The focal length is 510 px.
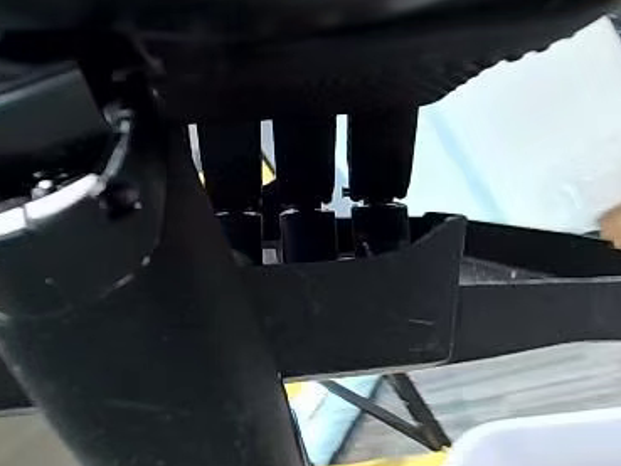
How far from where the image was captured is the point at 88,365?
6.5cm

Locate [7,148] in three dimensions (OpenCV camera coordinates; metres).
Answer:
(-0.036, -0.010, 0.057)

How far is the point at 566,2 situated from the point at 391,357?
66mm

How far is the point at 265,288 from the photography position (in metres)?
0.09

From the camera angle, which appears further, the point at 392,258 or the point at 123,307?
the point at 392,258

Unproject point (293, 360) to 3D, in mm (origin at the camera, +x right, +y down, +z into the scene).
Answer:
(-3, 24, 97)

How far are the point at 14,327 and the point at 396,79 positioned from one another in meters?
0.06

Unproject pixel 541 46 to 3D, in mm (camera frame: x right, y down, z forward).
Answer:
(27, -22, 66)

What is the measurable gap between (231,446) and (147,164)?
0.05 meters

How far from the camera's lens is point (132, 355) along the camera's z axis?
0.217ft

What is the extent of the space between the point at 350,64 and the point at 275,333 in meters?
0.05

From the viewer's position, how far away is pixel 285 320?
0.10 metres

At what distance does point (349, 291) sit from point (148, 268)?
4.6cm

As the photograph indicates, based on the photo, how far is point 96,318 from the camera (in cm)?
6.2

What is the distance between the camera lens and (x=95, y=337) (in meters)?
0.06

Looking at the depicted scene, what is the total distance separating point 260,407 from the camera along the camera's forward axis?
78 millimetres

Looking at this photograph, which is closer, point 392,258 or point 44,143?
point 44,143

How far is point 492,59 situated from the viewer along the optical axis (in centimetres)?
6.5

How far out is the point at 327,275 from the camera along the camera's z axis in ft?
0.32

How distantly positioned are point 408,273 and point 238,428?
0.144 feet
